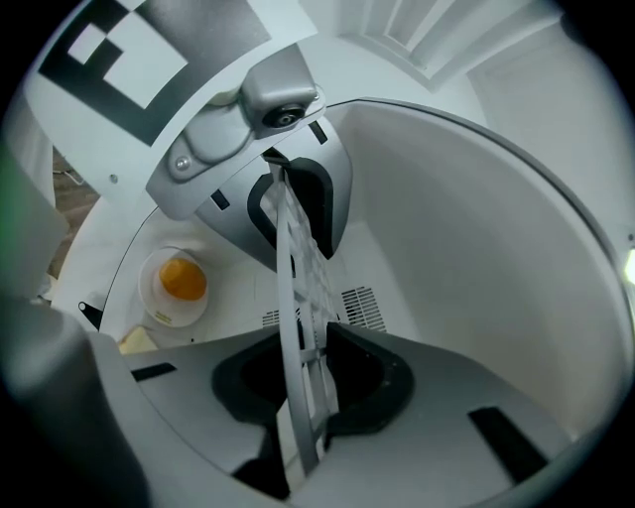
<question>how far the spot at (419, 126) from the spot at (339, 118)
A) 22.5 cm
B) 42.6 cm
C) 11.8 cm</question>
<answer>C)</answer>
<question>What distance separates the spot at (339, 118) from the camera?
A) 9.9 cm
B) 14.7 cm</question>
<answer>B)</answer>
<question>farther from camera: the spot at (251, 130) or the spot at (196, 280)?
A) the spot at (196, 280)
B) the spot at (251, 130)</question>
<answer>A)</answer>
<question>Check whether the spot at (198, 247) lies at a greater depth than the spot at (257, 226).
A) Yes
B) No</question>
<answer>A)</answer>
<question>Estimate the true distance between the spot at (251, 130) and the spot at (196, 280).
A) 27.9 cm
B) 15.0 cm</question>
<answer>A)</answer>
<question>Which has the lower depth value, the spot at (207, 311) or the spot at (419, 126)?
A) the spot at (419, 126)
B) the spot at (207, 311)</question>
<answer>A)</answer>
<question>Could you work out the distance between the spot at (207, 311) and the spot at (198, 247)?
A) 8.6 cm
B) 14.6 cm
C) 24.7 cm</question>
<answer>B)</answer>
